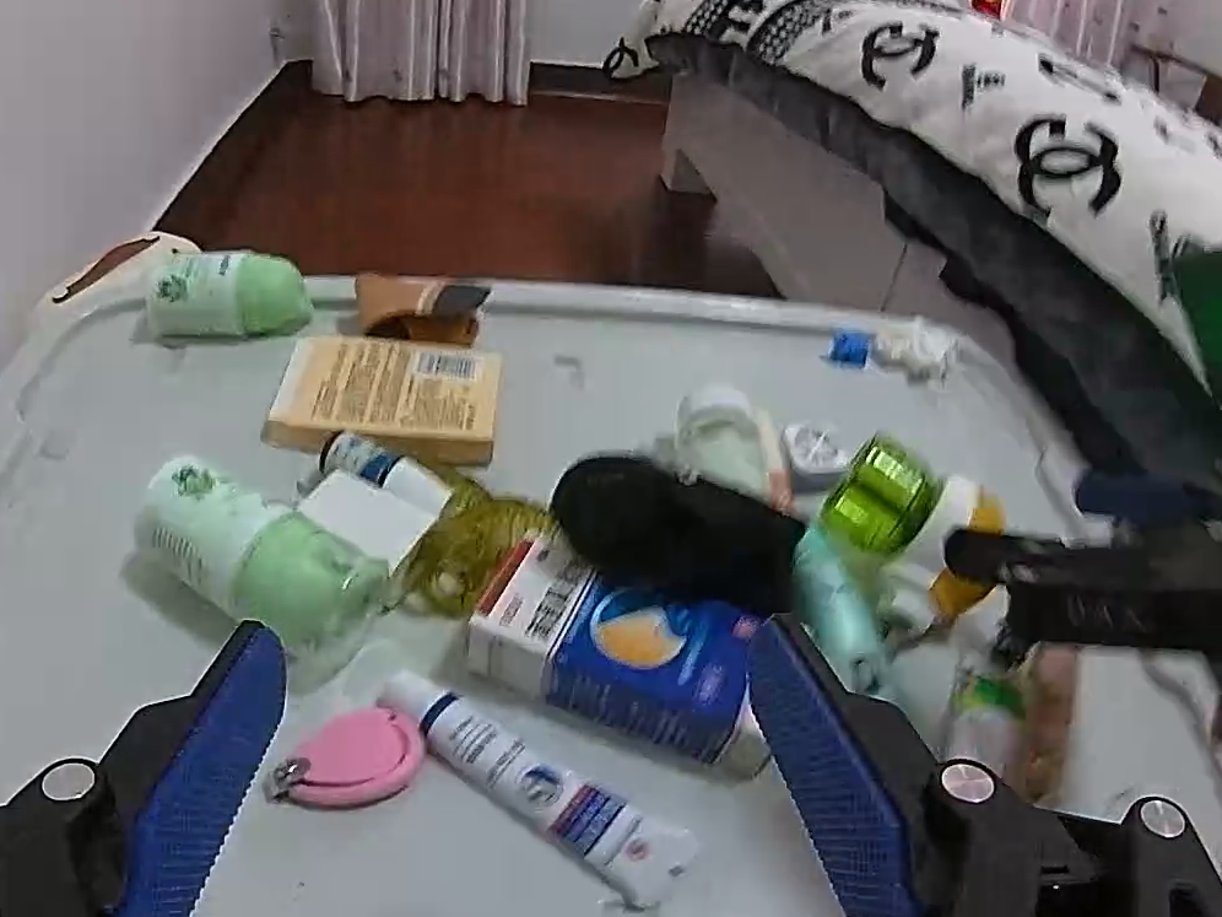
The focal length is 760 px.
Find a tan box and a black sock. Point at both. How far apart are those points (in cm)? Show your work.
Tan box: pixel (388, 400), depth ≈ 35.3 cm
Black sock: pixel (675, 522), depth ≈ 24.0 cm
Gap across the image ≈ 12.2 cm
Depth gap = 35.3 - 24.0 = 11.3 cm
Distance = sqrt(gap across the image^2 + depth gap^2) = sqrt(12.2^2 + 11.3^2) = 16.6 cm
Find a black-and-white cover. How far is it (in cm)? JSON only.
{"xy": [1066, 160], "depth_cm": 41.4}
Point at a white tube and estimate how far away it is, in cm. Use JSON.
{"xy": [541, 786], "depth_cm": 22.4}
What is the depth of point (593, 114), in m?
1.926
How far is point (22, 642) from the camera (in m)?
0.248
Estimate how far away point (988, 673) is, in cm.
26.8
